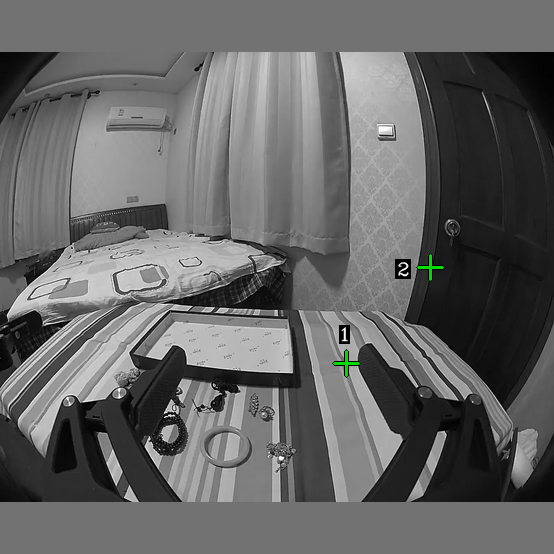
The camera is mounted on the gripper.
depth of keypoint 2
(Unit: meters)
0.691 m
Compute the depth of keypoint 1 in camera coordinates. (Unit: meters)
0.416 m
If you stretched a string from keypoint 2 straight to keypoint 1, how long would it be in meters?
0.623 m
